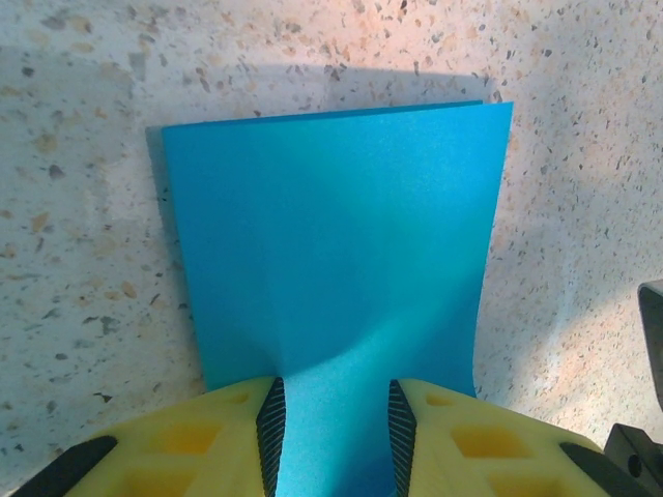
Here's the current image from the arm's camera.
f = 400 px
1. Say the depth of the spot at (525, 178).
14.1 cm
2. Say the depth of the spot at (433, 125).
10.2 cm
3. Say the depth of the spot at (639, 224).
21.2 cm
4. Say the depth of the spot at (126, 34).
6.6 cm
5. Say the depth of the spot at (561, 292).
18.0 cm
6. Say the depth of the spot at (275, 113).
8.4 cm
